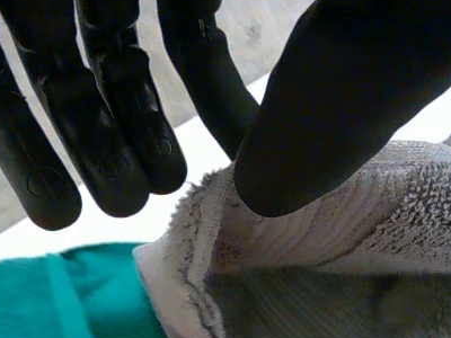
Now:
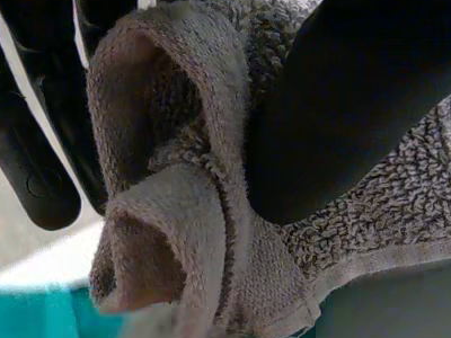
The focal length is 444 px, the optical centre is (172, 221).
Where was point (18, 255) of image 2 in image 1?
[5, 222]
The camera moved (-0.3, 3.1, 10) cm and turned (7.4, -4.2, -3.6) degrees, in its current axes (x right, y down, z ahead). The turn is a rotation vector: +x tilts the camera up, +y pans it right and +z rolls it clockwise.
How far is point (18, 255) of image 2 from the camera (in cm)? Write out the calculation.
In image 1: (5, 222)
Lens distortion: small
Corrected for the turn = (5, 222) rotated by (-7.4, 4.2, 3.6) degrees = (39, 270)
Disparity in x = 39 − 18 = 21 px
Pixels from centre = 39 − 172 = -133 px
Depth = (focal length × move right − pixels from centre × move ahead) ÷ disparity = (444 × (-0.3) − (-133) × 10) ÷ 21 = (-133.2 − (-1330)) ÷ 21 = 1196.8 ÷ 21 = 57.0 cm
